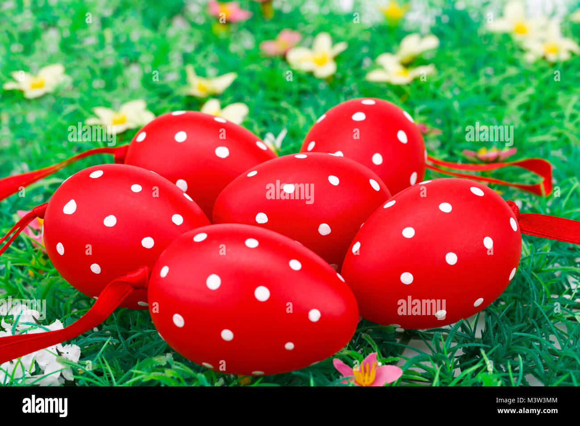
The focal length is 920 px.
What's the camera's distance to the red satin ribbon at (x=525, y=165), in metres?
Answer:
about 0.327 m
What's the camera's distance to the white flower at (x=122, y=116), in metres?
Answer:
about 0.383 m
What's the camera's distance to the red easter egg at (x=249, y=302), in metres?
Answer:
about 0.243 m
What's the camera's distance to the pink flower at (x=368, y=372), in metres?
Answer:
about 0.257 m
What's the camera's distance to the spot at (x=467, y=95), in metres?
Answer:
about 0.410 m
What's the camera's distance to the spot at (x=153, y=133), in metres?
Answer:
about 0.294 m
